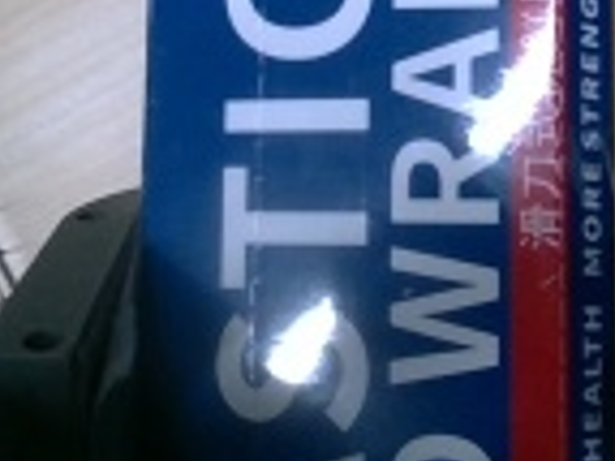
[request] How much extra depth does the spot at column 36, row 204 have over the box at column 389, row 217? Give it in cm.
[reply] 17.2
